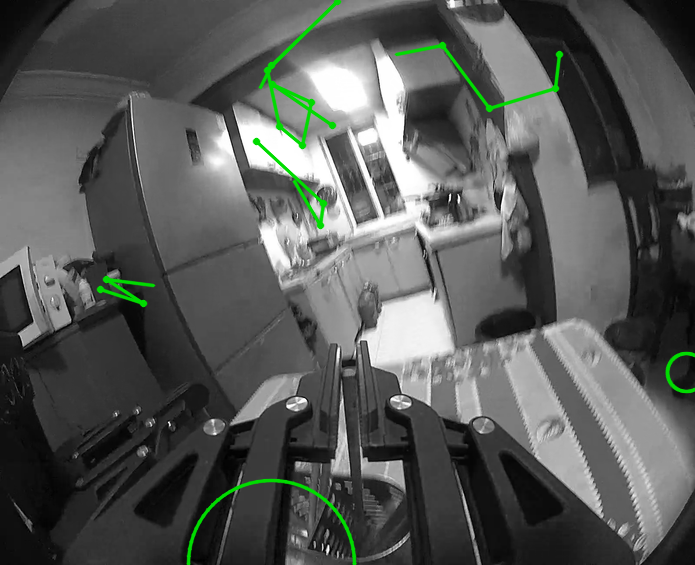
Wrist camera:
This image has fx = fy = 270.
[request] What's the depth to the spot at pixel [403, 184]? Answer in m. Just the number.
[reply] 3.14
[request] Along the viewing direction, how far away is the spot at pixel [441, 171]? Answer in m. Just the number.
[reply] 2.25
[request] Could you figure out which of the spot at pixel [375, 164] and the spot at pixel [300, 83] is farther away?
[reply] spot at pixel [375, 164]
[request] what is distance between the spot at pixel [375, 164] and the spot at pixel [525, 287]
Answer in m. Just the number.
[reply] 2.51
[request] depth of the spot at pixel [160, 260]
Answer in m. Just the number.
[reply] 0.66
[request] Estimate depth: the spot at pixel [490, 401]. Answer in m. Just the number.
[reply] 0.34
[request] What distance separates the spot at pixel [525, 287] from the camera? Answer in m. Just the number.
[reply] 1.36
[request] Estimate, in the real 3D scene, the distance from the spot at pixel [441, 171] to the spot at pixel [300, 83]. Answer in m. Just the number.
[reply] 1.52
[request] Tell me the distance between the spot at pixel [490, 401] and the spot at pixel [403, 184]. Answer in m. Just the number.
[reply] 3.20
